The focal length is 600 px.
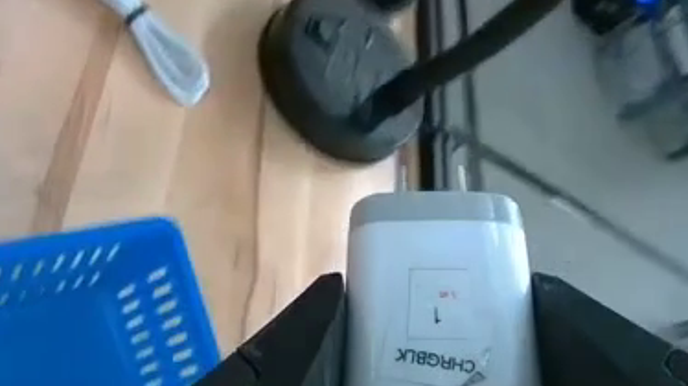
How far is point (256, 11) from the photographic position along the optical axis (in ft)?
1.36

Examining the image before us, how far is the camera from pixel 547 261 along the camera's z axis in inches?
82.76

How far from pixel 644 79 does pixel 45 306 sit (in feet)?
12.15

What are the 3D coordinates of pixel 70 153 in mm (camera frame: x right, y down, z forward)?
(-129, -19, 296)

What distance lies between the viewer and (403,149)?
1.509 ft

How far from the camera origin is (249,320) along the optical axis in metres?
0.32

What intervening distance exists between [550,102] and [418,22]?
2.27 m

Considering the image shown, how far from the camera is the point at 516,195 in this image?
213.1 centimetres

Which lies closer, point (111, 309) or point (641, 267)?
point (111, 309)

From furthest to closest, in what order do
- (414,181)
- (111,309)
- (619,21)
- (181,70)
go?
(619,21) > (414,181) > (181,70) > (111,309)

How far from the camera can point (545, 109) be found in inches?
100.33

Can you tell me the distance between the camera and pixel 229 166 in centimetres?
35.1

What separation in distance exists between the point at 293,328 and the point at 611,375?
4.2 centimetres

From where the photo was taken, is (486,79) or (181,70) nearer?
(181,70)

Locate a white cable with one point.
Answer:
[137,11]

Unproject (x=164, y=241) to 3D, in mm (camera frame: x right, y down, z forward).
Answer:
(-72, 20, 248)

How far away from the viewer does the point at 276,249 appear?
35.0cm

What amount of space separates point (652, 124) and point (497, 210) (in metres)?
3.70
